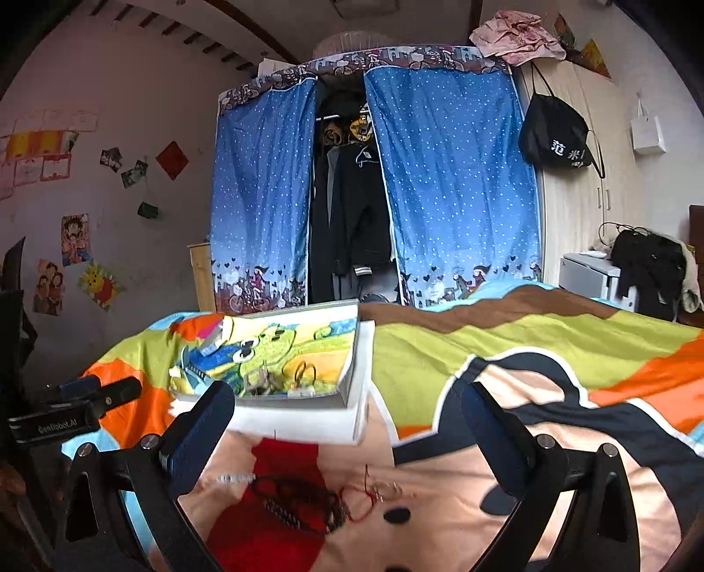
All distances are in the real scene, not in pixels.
> Pixel (398, 248) is how far from pixel (252, 276)? Tell me briefly.
It comes to 74.8 cm.
> Determine whether pixel (117, 277) or pixel (398, 248) is closer to the camera. Tell me briefly.
It looks like pixel (398, 248) is nearer.
> Q: distance between pixel (328, 285) and pixel (117, 277)? Tell me briefly.
Close to 177.4 cm.
